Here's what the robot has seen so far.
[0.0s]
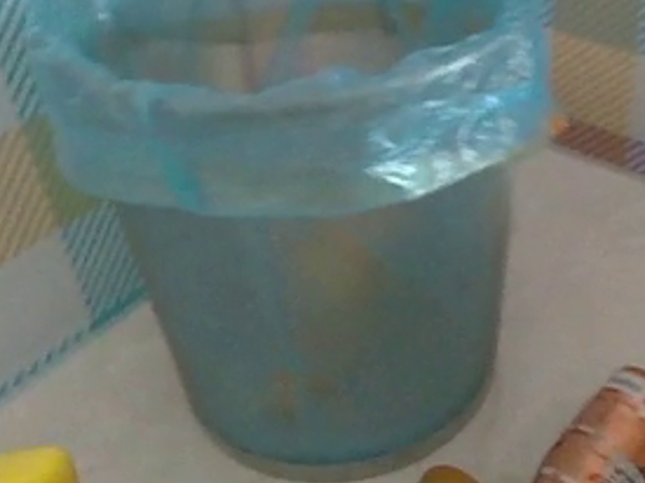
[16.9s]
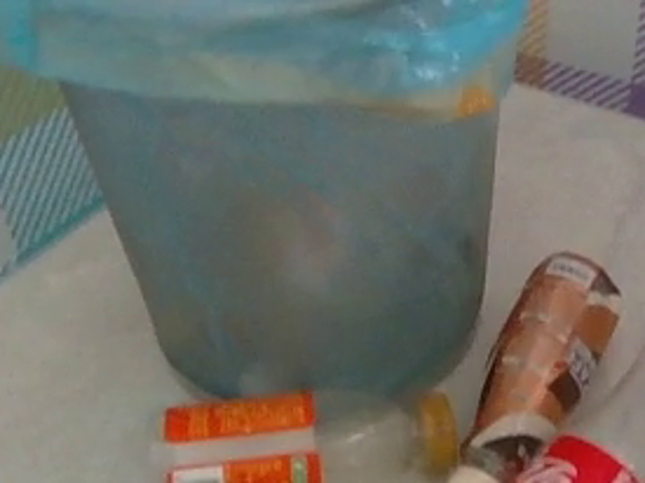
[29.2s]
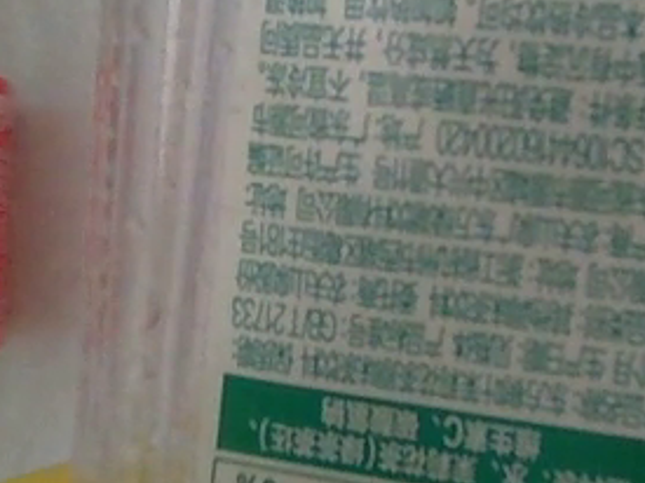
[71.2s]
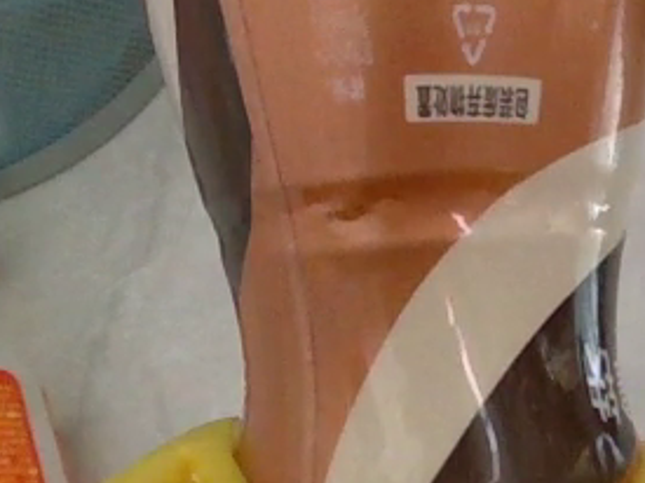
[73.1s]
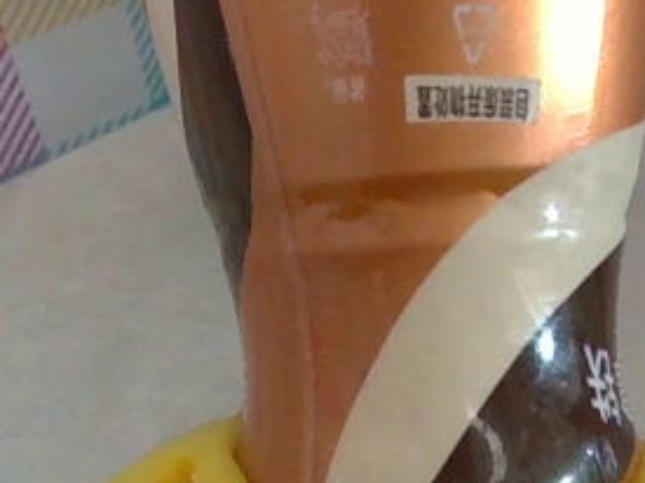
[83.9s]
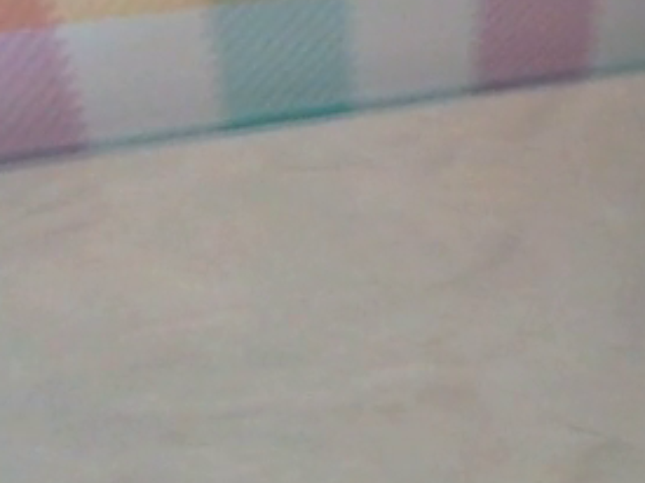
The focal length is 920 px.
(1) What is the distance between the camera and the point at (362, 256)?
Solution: 20.4 inches
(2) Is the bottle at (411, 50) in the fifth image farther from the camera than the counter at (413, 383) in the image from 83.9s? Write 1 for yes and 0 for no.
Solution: 0
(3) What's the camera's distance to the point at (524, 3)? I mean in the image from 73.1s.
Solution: 2.7 inches
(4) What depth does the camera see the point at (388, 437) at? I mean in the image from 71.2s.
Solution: 2.8 inches
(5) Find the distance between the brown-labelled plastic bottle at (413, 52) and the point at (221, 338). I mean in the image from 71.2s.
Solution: 10.4 inches
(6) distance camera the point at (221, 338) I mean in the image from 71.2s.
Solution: 12.8 inches
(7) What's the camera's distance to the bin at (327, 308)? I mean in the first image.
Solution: 18.9 inches
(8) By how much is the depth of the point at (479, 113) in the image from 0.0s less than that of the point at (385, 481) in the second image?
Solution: 4.5 inches
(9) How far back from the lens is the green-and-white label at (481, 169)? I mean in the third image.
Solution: 2.6 inches
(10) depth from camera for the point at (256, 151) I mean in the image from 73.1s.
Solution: 2.9 inches
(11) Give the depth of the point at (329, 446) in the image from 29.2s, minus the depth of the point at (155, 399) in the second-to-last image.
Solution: -17.1 inches
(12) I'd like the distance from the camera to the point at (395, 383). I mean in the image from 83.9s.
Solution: 18.1 inches
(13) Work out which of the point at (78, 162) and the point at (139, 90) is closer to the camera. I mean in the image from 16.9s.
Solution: the point at (139, 90)
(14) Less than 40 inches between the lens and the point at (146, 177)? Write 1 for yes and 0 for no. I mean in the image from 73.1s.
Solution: 1
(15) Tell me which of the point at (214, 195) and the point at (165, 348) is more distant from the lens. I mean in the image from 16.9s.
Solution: the point at (165, 348)
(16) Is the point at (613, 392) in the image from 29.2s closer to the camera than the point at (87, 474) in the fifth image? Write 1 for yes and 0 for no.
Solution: 1
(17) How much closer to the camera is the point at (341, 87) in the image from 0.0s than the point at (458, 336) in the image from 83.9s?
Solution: 4.1 inches
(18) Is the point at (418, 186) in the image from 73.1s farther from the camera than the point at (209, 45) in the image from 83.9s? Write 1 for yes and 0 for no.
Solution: 0
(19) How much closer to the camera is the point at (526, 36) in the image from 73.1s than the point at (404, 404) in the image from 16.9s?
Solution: 18.3 inches
